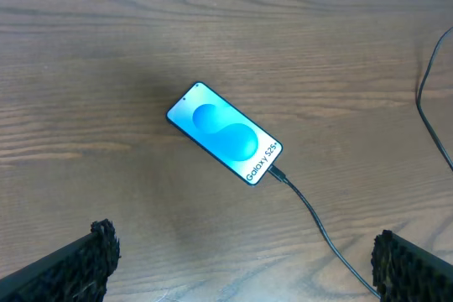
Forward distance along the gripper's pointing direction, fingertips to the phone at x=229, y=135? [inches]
10.9
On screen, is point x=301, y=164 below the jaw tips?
no
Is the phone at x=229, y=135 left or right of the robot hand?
left
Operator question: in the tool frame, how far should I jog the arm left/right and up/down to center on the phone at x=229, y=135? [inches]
left 0.9, down 2.9
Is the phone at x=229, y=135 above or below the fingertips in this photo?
above
